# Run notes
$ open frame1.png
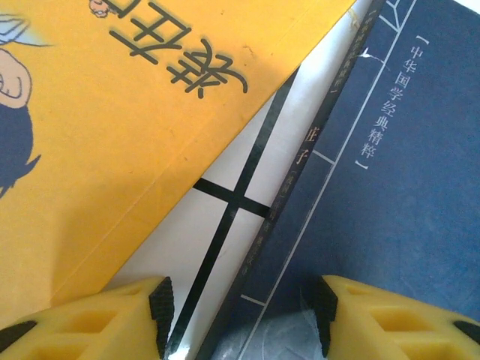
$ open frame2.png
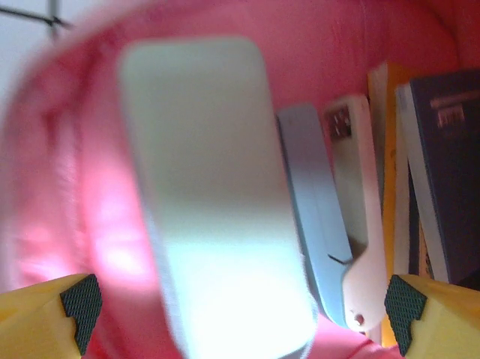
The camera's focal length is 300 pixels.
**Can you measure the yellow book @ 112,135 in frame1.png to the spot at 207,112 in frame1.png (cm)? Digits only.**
2.5

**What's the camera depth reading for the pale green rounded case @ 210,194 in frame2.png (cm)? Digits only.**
12.8

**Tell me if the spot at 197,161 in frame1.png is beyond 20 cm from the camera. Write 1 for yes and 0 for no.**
0

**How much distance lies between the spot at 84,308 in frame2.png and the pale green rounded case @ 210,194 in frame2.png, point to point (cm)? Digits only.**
6.2

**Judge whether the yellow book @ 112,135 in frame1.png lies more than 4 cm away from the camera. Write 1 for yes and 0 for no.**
1

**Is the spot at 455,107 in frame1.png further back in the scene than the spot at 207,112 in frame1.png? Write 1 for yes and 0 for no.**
1

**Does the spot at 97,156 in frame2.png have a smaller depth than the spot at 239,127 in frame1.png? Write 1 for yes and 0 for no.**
0

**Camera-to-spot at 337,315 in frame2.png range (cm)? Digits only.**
18.2

